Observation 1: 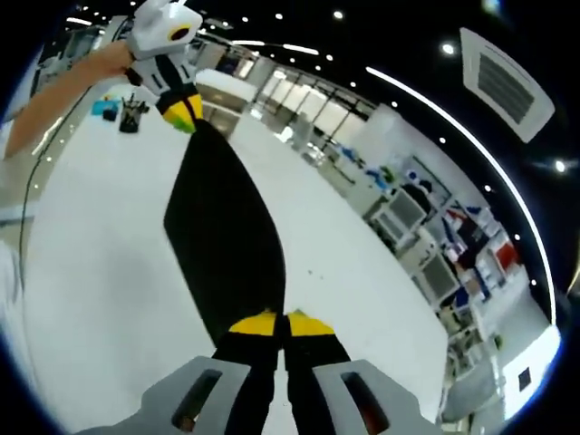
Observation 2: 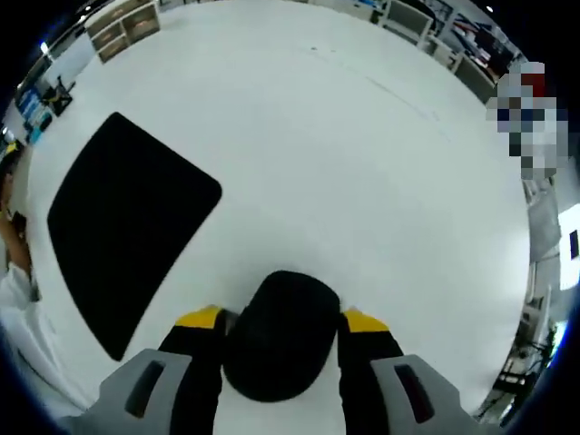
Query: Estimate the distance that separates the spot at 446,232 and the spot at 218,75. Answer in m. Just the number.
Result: 0.32
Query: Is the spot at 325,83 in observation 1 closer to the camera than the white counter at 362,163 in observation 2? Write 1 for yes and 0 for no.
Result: 0
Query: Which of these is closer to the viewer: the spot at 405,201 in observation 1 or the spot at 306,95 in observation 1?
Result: spot at 405,201 in observation 1
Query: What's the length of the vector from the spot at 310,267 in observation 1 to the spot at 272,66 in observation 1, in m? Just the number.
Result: 7.31
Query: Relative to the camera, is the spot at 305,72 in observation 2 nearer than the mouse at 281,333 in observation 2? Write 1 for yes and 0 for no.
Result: 0
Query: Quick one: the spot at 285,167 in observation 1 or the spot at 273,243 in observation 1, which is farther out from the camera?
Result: spot at 285,167 in observation 1
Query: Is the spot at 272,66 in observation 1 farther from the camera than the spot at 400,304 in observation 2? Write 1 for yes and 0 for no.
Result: 1
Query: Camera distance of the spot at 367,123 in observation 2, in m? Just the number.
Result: 0.18
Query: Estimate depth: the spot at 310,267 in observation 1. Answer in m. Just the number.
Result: 0.46
